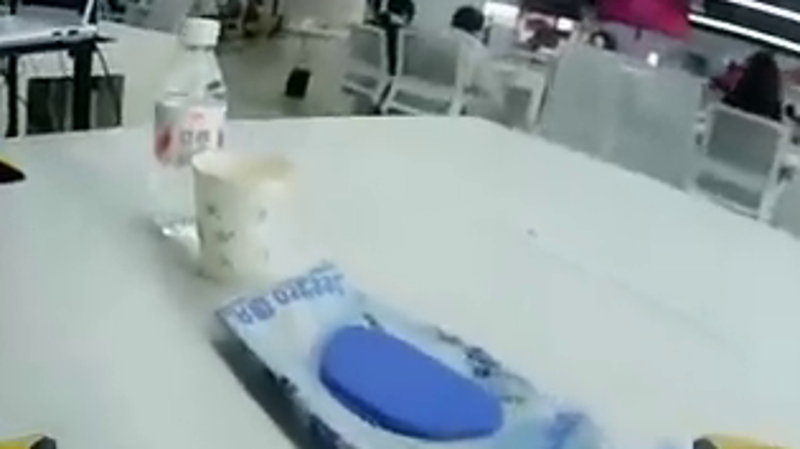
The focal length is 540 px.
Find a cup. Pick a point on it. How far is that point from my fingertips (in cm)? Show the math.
Where the fingertips would meet: at (411, 428), depth ≈ 12.8 cm
Cup: at (245, 186), depth ≈ 35.3 cm
Forward = object depth - fingertip depth = 35.3 - 12.8 = 22.5 cm
Right of the fingertips ≈ -9.2 cm
Down from the fingertips ≈ -7.0 cm
Straight-line distance = √(forward² + right² + down²) = √(22.5² + (-9.2)² + (-7.0)²) = 25.3 cm
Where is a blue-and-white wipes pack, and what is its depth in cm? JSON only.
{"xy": [412, 412], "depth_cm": 25.2}
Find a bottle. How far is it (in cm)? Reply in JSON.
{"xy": [189, 128], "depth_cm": 39.6}
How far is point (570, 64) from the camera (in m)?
1.445
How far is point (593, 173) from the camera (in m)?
0.920
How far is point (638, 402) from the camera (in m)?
0.307
